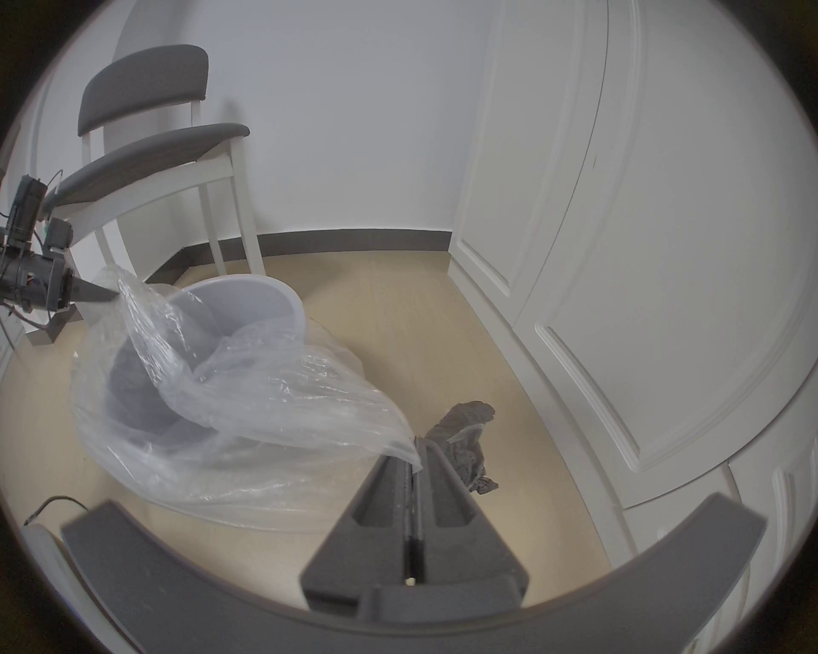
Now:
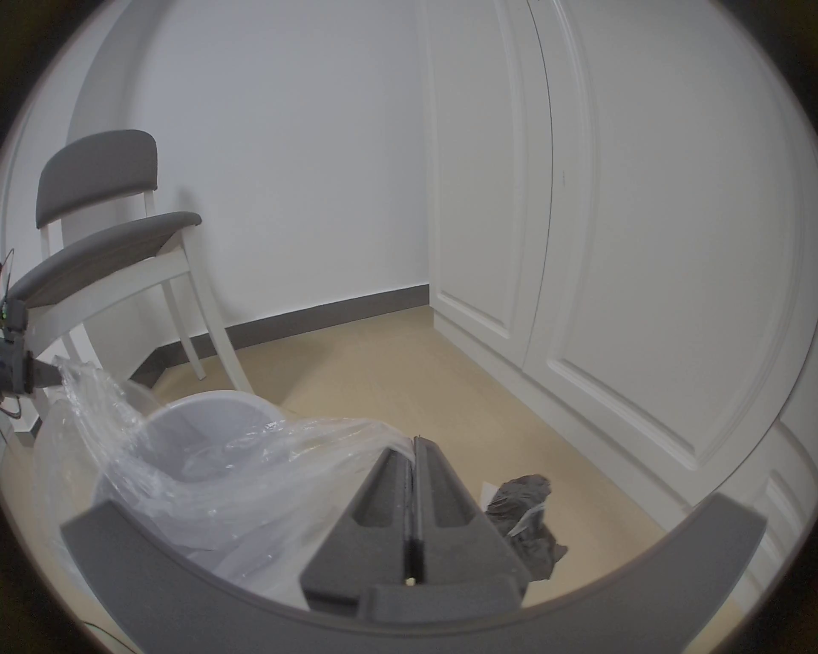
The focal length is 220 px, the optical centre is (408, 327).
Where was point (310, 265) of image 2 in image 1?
[344, 190]
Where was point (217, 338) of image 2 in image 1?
[249, 243]
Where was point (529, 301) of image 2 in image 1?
[534, 267]
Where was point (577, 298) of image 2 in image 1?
[575, 275]
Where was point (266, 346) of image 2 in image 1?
[289, 259]
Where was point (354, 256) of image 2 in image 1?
[388, 189]
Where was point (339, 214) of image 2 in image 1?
[381, 145]
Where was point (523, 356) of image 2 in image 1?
[516, 316]
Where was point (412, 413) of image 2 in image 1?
[405, 340]
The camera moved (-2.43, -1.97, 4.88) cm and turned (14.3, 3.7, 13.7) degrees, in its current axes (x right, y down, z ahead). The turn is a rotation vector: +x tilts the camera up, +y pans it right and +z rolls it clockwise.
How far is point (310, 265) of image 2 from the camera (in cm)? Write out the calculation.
Match in image 1: (344, 190)
Lens distortion: too large to triangulate
Depth by eye: about 70.9 cm
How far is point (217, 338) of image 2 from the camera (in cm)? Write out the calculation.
Match in image 1: (249, 243)
Lens distortion: too large to triangulate
Depth by eye: about 31.4 cm
